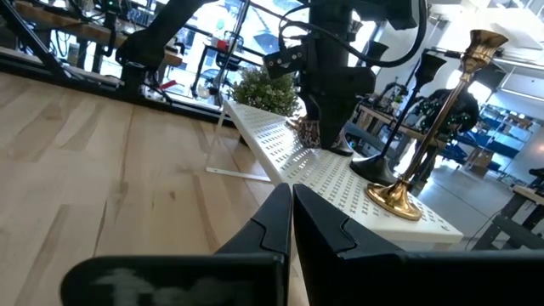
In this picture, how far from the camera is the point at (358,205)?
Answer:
275 mm
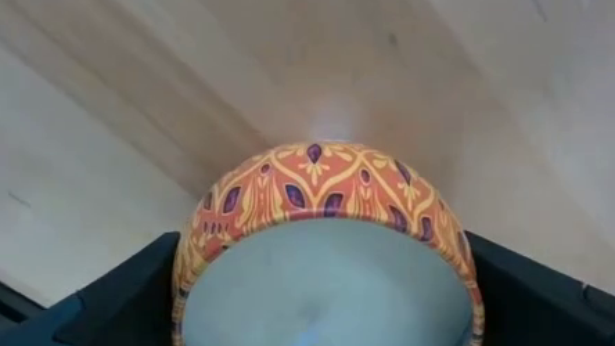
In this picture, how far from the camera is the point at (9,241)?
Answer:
125 mm
